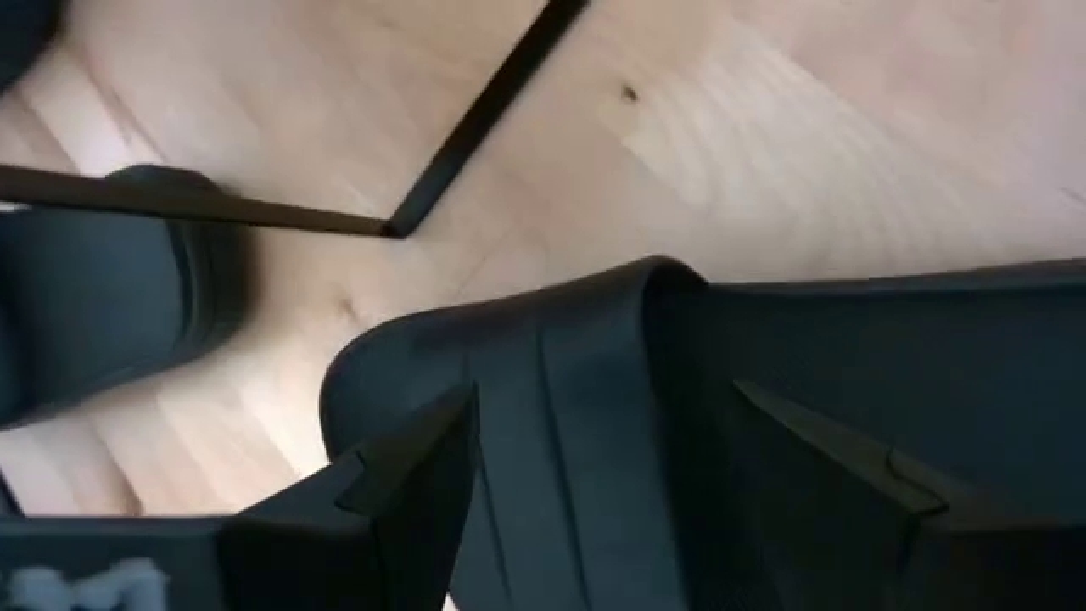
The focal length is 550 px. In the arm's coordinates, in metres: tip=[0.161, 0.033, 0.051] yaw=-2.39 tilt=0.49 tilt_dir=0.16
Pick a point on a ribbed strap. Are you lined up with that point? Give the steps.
Ribbed strap: at (577, 391)
Spot straight below the gripper: (634, 373)
Offset right in the image: about -0.015 m
Offset up in the image: about -0.006 m
Image right, in the arm's axes = (cos(yaw), sin(yaw)) = (cos(-2.39), sin(-2.39)) = (-0.731, -0.683)
Image up, in the arm's axes = (-sin(yaw), cos(yaw)) = (0.683, -0.731)
Move = offset right * image right + offset up * image up = -0.015 * (-0.731, -0.683) + (-0.006) * (0.683, -0.731) = (0.007, 0.015) m
Target = tip + move = (0.161, 0.033) + (0.007, 0.015) = (0.168, 0.048) m
Distance to move = sqrt(0.007^2 + 0.015^2) = 0.017 m
Lined up (within 0.02 m)? 0.017 < 0.02, so yes
